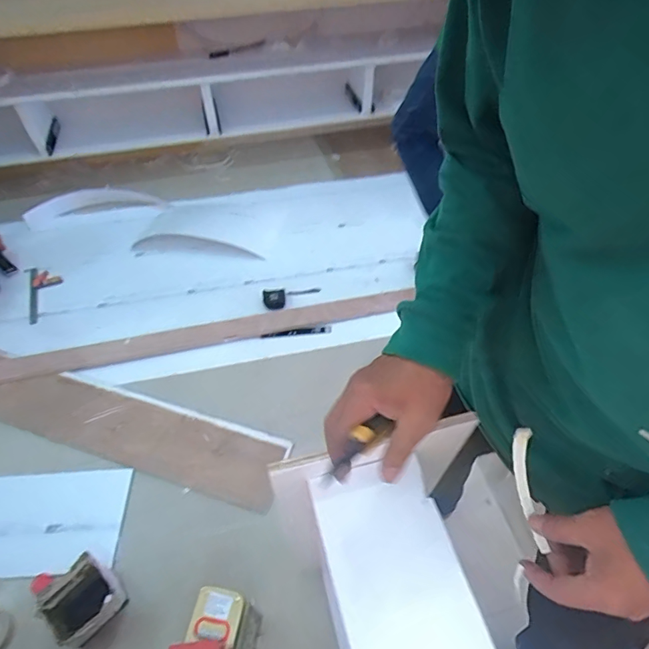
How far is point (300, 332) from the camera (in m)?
1.47
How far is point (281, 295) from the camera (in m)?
1.56
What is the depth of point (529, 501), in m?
0.40
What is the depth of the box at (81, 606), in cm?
94.9
